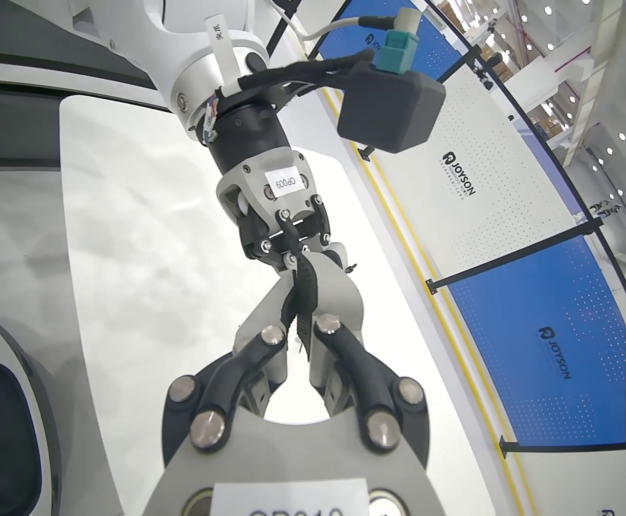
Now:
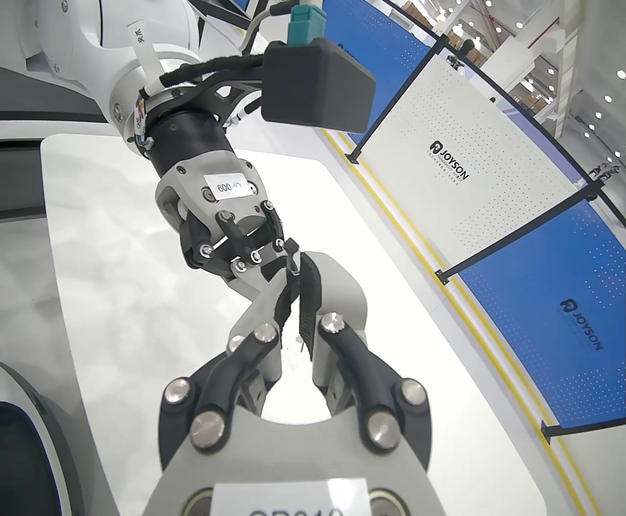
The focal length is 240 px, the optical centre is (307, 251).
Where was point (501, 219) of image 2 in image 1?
[498, 240]
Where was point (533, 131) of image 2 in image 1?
[543, 155]
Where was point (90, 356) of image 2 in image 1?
[99, 336]
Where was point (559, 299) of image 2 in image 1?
[538, 325]
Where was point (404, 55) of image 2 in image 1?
[431, 55]
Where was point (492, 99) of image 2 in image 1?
[510, 117]
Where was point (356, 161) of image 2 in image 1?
[367, 158]
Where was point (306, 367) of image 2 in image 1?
[302, 366]
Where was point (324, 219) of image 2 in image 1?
[334, 220]
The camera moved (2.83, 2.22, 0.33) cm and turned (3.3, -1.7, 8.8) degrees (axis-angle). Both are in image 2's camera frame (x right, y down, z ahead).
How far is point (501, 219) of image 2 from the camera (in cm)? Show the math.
Match in image 1: (498, 240)
Lens distortion: too large to triangulate
Estimated depth: about 139.0 cm
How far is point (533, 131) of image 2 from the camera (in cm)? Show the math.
Match in image 1: (543, 155)
Lens distortion: too large to triangulate
Estimated depth: about 123.3 cm
